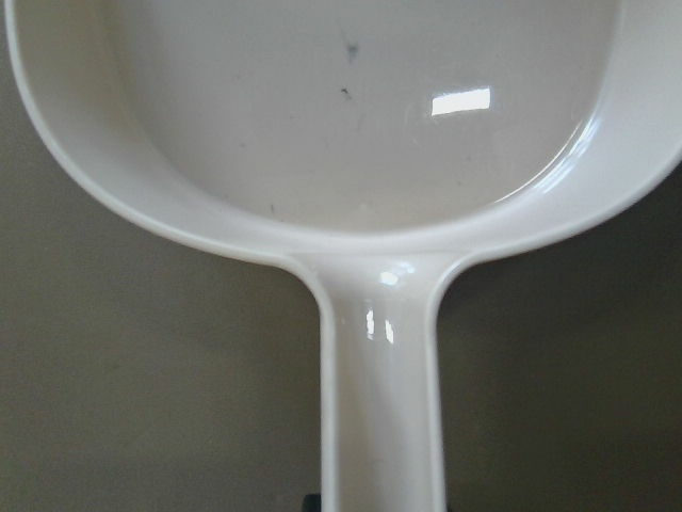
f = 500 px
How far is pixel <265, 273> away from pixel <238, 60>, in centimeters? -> 8.6 cm
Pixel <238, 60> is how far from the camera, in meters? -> 0.194 m
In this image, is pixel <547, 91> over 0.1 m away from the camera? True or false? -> true
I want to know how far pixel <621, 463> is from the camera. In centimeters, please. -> 21.2 cm
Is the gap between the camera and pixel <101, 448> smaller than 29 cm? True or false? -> true
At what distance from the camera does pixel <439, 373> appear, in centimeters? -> 21.2 cm
